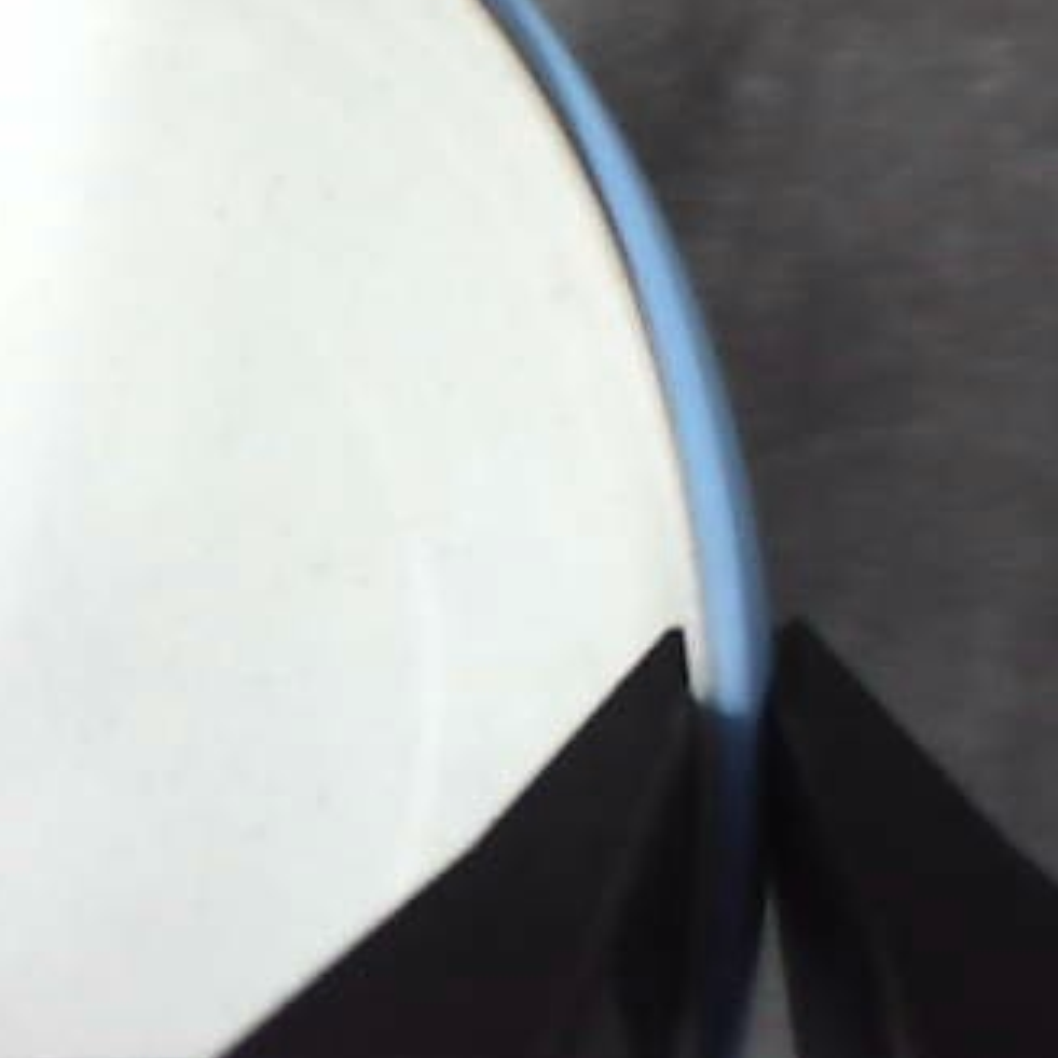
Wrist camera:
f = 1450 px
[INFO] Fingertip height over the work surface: 0.11 metres
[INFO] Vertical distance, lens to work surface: 0.23 metres
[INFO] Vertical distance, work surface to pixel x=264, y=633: 0.11 metres
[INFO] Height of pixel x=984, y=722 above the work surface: 0.00 metres
